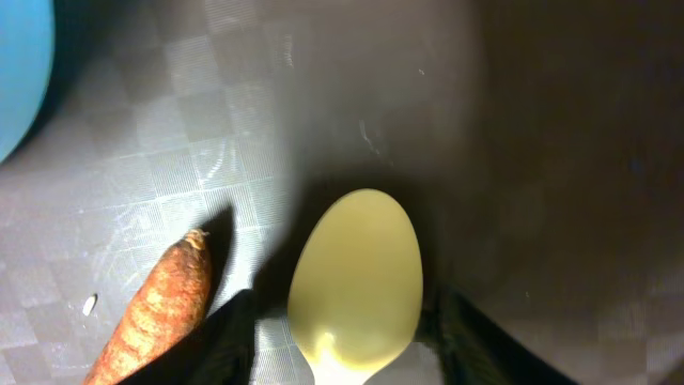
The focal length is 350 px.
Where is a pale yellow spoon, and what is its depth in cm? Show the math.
Position in the image: (355, 299)
Edge pixels: (291, 287), (421, 287)
Apparent span = 421 - 291 = 130 px
Physical span ~ 3.1 cm
Distance = focal length * physical span / apparent span = 350 * 3.1 / 130 = 8.3 cm
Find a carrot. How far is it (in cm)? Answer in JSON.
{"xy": [167, 306], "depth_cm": 8.0}
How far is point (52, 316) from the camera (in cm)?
10.1
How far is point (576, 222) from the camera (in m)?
0.091
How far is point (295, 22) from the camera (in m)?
0.082
